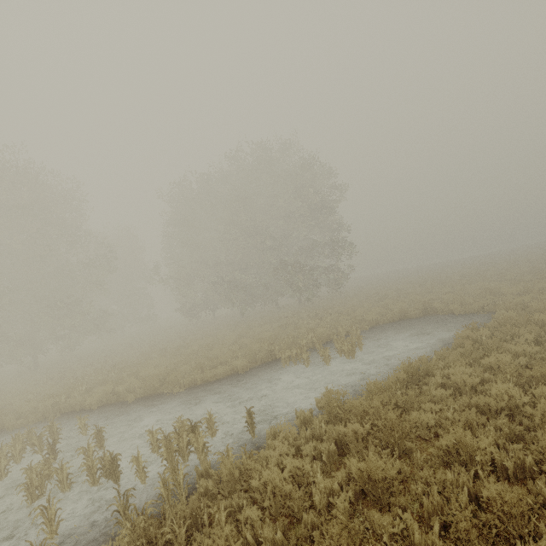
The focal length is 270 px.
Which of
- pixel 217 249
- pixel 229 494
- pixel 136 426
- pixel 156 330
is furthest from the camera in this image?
pixel 156 330

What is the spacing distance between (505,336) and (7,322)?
3096 centimetres

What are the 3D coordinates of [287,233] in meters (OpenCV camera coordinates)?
(1.52, -4.28, 29.44)

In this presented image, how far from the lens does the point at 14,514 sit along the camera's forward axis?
618cm

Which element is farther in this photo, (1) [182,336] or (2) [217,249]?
(2) [217,249]

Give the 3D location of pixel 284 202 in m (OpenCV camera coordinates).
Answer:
(1.06, -6.46, 25.06)

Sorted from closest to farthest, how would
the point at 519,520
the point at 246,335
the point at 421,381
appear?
the point at 519,520 < the point at 421,381 < the point at 246,335

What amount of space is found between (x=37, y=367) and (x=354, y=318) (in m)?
26.5

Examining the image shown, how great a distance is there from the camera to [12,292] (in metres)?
20.8

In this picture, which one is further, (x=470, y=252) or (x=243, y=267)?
(x=470, y=252)

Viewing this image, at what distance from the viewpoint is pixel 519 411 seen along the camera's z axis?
5574 millimetres

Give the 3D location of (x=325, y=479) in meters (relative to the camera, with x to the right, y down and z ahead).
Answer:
(0.85, 3.36, 4.43)

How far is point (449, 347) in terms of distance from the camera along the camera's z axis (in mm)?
9961

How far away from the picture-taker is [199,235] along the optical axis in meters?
28.5

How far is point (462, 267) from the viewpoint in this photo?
31203 mm

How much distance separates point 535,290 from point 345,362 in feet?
34.5

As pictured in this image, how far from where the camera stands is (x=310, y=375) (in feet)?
33.9

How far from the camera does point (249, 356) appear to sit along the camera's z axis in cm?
1363

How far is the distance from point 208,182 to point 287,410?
24.5 metres

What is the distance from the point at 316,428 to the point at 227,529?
9.84ft

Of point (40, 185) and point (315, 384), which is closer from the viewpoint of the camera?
point (315, 384)

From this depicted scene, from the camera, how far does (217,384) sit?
11.5 meters
